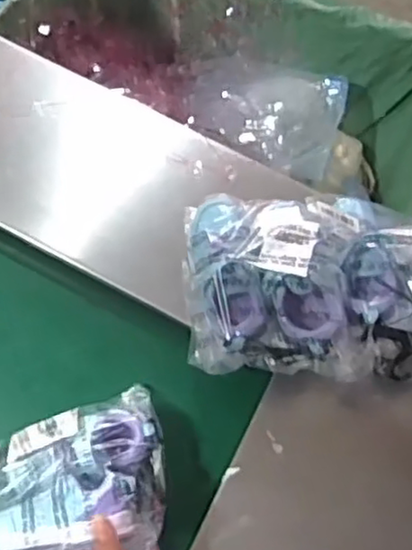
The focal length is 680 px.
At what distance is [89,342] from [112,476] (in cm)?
19.7

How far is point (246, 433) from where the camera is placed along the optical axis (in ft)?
2.539

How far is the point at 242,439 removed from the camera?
2.525ft

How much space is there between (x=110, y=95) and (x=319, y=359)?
0.458m

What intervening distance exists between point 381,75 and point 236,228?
69.9 centimetres

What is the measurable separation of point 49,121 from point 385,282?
0.493 m

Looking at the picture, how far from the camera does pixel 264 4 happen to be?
1189 millimetres

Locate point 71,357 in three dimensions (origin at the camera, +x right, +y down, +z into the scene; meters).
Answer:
(-0.159, 0.097, 0.797)

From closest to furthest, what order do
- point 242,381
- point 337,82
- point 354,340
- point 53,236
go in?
point 354,340, point 242,381, point 53,236, point 337,82

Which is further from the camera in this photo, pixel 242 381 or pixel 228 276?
pixel 242 381

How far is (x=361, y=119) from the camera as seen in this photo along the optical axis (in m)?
1.346

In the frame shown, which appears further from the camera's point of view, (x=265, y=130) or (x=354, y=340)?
(x=265, y=130)

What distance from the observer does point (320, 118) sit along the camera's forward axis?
4.061 ft

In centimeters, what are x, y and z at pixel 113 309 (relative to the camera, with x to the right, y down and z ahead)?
(-11.1, 4.1, 81.1)

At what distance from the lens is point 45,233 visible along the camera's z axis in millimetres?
897

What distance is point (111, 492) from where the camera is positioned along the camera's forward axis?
2.091ft

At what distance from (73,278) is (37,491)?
260mm

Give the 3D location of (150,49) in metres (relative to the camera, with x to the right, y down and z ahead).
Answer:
(-0.111, -0.451, 1.350)

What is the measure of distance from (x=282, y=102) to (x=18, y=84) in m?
0.508

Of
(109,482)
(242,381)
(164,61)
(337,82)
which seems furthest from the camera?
(164,61)

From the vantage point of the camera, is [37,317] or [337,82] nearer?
[37,317]

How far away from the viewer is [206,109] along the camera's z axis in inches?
51.06

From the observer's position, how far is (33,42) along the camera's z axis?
114.3 cm
